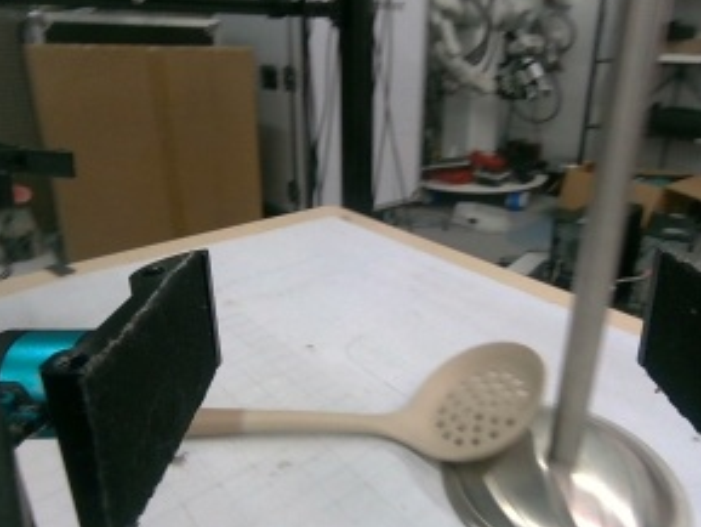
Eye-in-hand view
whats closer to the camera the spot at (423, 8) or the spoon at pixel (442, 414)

the spoon at pixel (442, 414)

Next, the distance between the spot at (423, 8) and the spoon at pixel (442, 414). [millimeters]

2539 mm

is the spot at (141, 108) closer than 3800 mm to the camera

yes

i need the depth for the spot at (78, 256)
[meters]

2.007 m

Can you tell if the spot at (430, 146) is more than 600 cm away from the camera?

no

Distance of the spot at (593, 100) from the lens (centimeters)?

306.1 cm

